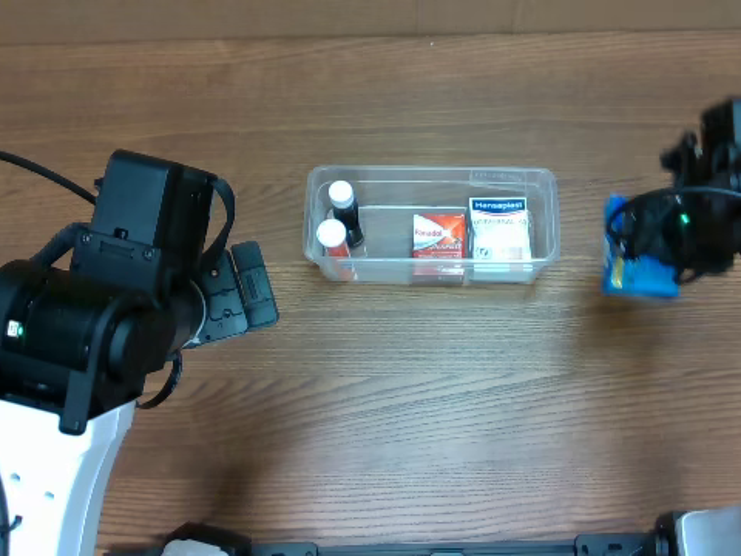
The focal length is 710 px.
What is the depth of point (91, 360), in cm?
33.2
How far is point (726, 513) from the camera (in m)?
0.592
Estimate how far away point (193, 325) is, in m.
0.468
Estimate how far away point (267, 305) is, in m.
0.543
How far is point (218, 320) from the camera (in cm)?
52.0
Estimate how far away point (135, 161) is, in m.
0.393
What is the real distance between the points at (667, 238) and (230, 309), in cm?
42.6
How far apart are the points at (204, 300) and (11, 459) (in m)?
0.185
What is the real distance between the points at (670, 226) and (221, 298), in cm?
43.0
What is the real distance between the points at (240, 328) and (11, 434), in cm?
19.8
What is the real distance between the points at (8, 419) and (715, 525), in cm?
55.2
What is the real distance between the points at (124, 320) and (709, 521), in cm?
52.9
